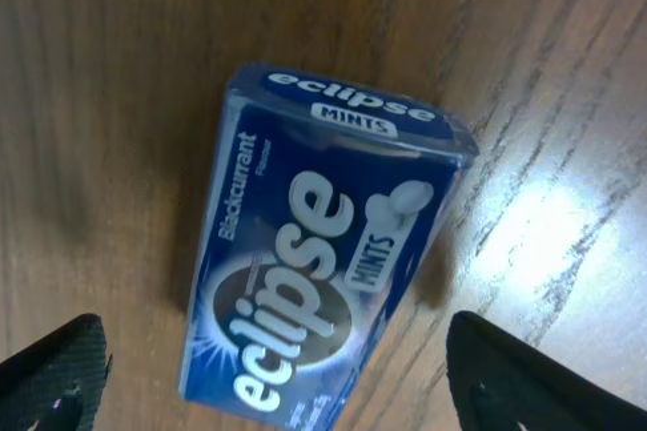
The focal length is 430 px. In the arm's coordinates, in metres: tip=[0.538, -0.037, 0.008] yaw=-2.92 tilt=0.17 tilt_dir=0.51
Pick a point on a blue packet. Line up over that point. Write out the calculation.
Blue packet: at (344, 158)
Spot straight below the gripper: (269, 347)
Offset right in the image ≈ 0.012 m
Offset up in the image ≈ 0.050 m
Image right, in the arm's axes = (cos(yaw), sin(yaw)) = (cos(-2.92), sin(-2.92)) = (-0.976, -0.220)
Image up, in the arm's axes = (-sin(yaw), cos(yaw)) = (0.220, -0.976)
Move = offset right × image right + offset up × image up = 0.012 × (-0.976, -0.220) + 0.050 × (0.220, -0.976) = (-0.001, -0.051) m
Goal = tip + move = (0.538, -0.037) + (-0.001, -0.051) = (0.537, -0.088) m
Distance to move = √((-0.001)² + (-0.051)²) = 0.051 m
Already lined up (within 0.02 m)? 0.051 ≥ 0.02, so no
